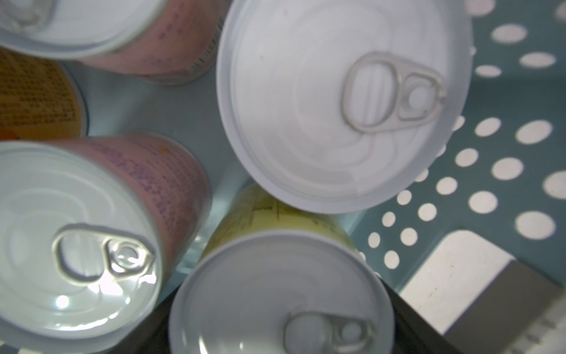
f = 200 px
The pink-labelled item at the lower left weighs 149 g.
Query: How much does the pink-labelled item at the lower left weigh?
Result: The pink-labelled item at the lower left weighs 149 g.
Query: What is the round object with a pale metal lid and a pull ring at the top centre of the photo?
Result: It is a can with a pull-tab lid.
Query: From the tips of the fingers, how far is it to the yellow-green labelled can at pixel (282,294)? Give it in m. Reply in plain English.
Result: The separation between the fingertips and the yellow-green labelled can at pixel (282,294) measures 0.037m.
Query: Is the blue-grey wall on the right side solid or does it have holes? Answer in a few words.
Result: It has holes
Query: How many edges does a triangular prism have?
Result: A triangular prism has nine edges.
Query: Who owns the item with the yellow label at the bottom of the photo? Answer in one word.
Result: Unknown
